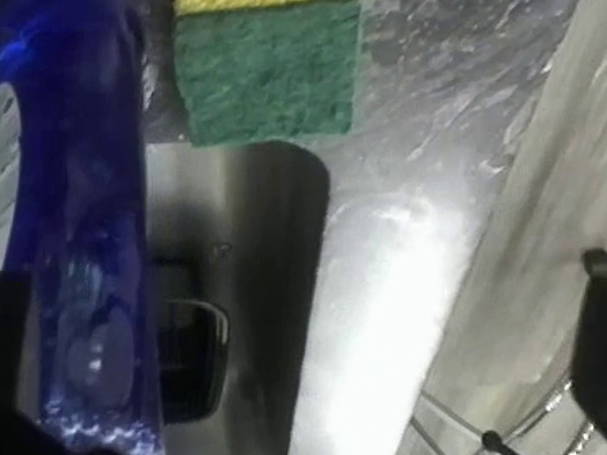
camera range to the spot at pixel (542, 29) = 419 millimeters.
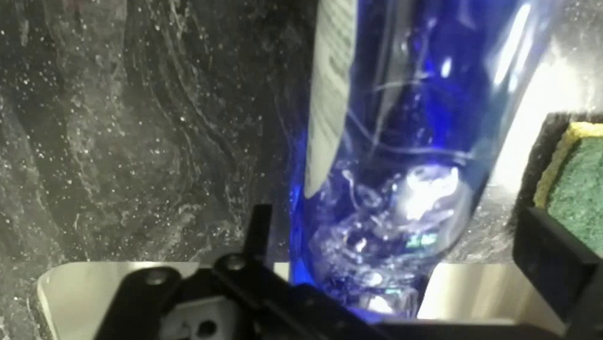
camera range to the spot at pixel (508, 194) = 240 millimeters.
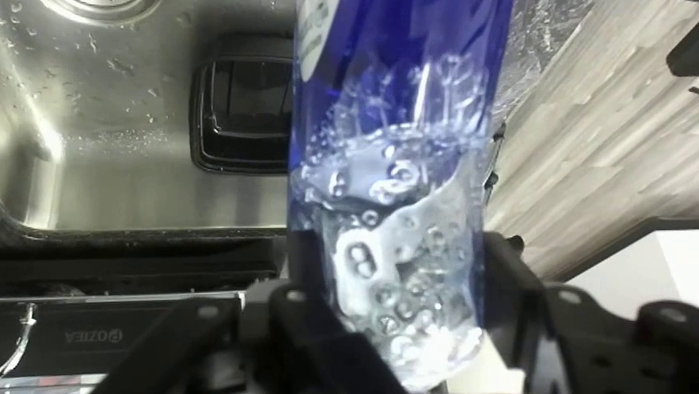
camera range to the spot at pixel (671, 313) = 124 millimeters.
